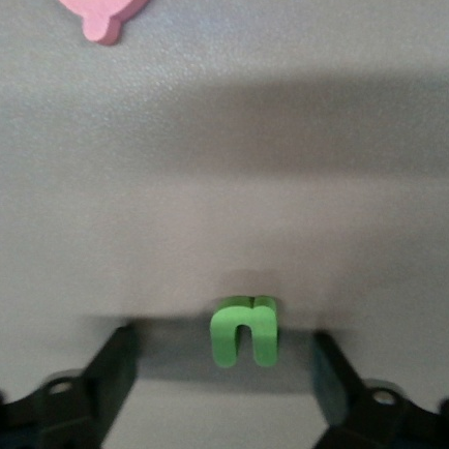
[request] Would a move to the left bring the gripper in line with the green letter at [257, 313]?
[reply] No
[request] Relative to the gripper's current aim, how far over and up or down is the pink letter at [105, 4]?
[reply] Left by 3 cm, up by 13 cm
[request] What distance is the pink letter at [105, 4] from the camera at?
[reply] 12 cm
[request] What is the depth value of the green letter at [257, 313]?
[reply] 14 cm
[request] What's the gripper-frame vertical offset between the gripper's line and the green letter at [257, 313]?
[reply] Up by 3 cm
